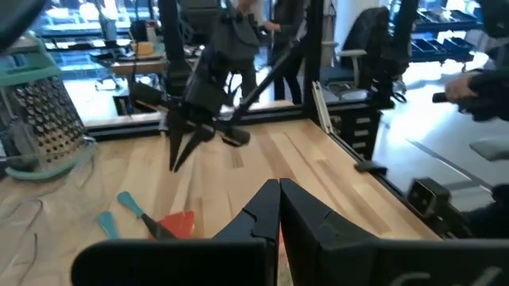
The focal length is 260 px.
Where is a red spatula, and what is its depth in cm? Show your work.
Position in the image: (177, 222)
Edge pixels: (161, 225), (193, 225)
Size in pixels = 193 - 161 = 32 px
True size ≈ 4.6 cm
Depth = focal length · true size / size in pixels = 260 · 4.6 / 32 = 37.4 cm
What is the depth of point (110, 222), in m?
0.390
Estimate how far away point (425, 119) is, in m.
2.718
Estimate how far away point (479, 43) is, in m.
3.851
